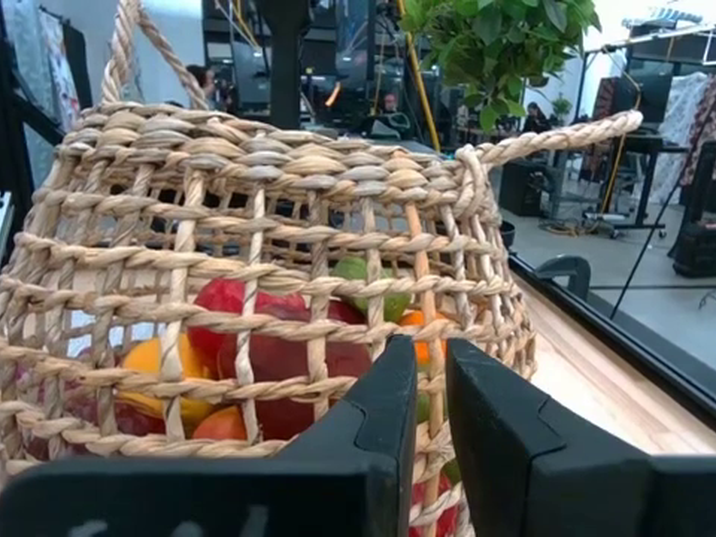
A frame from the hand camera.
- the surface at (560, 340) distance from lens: 21 inches
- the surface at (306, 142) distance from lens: 8 inches
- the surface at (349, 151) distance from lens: 9 inches
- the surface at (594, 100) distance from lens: 192 inches
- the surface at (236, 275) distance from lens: 7 inches
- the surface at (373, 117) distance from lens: 60 inches
